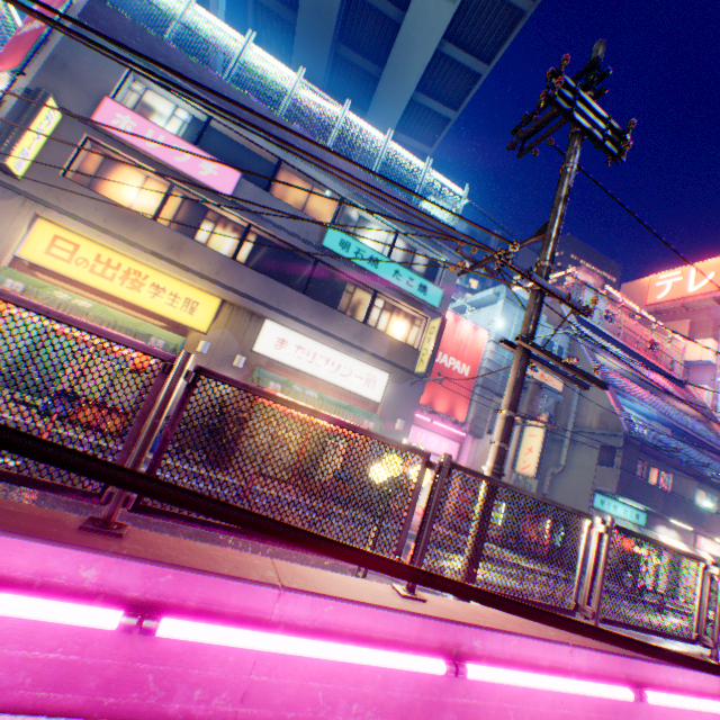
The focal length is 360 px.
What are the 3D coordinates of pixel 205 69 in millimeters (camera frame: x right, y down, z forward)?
(-5593, -10514, 13016)

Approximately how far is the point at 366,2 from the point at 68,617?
2720cm

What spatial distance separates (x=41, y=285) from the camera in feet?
34.7

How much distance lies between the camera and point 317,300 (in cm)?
1405

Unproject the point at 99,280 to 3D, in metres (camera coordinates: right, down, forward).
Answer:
(-8.20, -2.50, 11.34)

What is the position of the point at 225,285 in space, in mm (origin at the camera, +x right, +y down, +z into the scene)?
(-4729, -2632, 12664)

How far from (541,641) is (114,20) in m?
19.2

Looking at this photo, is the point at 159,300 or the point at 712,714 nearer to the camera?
the point at 712,714

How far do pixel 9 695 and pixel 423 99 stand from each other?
96.1 feet

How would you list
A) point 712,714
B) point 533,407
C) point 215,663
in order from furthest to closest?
1. point 533,407
2. point 712,714
3. point 215,663

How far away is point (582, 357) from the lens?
2245 cm

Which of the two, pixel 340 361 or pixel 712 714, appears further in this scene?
pixel 340 361

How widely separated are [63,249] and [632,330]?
38.2 metres

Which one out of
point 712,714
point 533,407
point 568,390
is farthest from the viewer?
point 568,390

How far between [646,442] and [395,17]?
2674cm

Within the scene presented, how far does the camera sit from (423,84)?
23.0 m

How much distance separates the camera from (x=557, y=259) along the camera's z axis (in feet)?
244

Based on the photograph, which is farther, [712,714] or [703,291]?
[703,291]

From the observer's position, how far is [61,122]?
11211mm

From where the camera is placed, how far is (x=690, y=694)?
4109mm

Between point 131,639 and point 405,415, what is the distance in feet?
43.4

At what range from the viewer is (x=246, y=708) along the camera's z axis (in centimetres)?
237

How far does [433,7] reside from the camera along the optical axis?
17.6m
